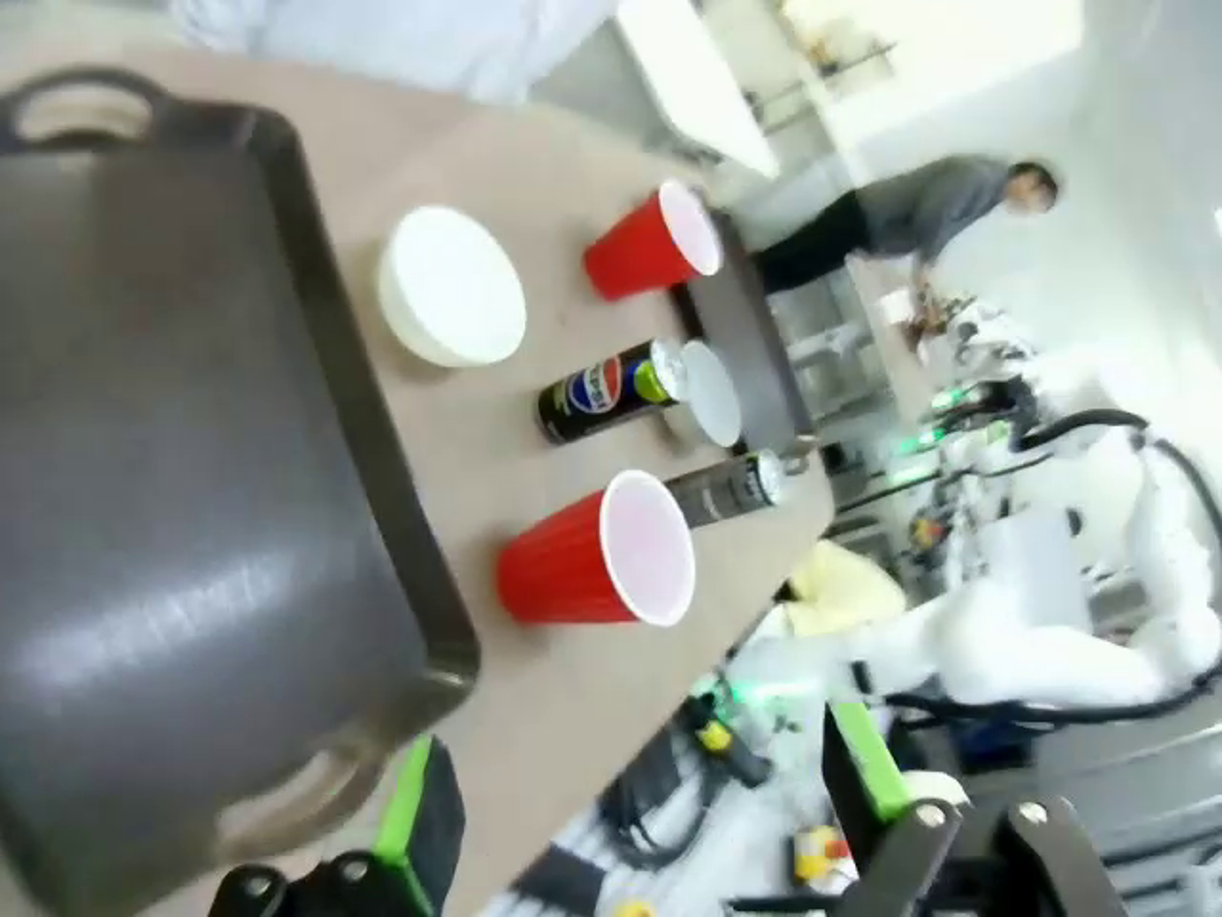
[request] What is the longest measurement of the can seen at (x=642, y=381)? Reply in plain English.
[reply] close to 11.7 cm
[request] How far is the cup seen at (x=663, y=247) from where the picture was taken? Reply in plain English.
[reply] Estimated at 60.3 cm.
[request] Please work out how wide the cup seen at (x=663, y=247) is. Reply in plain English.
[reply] The cup seen at (x=663, y=247): about 8.2 cm.
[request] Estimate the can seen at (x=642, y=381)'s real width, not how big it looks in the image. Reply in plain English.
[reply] About 4.6 cm across.
